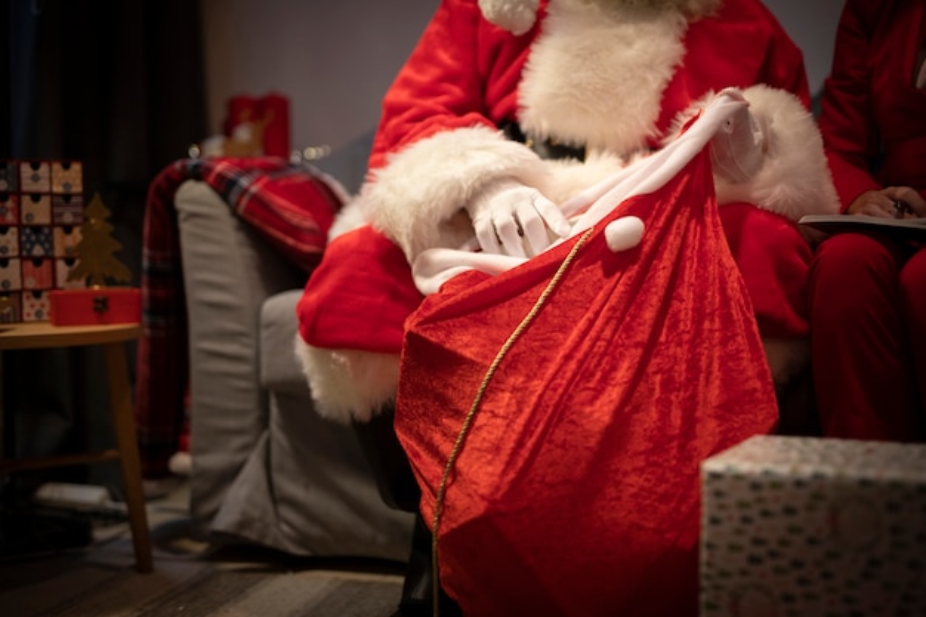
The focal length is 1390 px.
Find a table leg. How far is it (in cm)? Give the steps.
Location: (127, 450)
Edges: (113, 344), (145, 571)
Apparent size = sqrt((145 - 113)^2 + (571 - 344)^2) = 229 px
Real size: about 41.8 cm
Distance = focal length * real size / apparent size = 1390 * 41.8 / 229 = 253.7 cm
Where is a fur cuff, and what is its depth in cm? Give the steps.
Location: (443, 185)
Edges: (372, 222), (522, 145)
Apparent size = sqrt((522 - 372)^2 + (222 - 145)^2) = 169 px
Real size: about 26.7 cm
Distance = focal length * real size / apparent size = 1390 * 26.7 / 169 = 219.6 cm
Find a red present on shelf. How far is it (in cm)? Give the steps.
Location: (95, 305)
Edges: (49, 309), (141, 304)
Apparent size = sqrt((141 - 49)^2 + (309 - 304)^2) = 92 px
Real size: about 16.5 cm
Distance = focal length * real size / apparent size = 1390 * 16.5 / 92 = 249.3 cm
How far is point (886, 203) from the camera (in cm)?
223.4
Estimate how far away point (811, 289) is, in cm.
205.3
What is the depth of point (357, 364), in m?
2.216
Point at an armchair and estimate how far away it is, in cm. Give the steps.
Location: (265, 406)
Edges: (185, 184), (321, 554)
Apparent size = sqrt((321 - 185)^2 + (554 - 184)^2) = 394 px
Real size: about 75.0 cm
Distance = focal length * real size / apparent size = 1390 * 75.0 / 394 = 264.6 cm
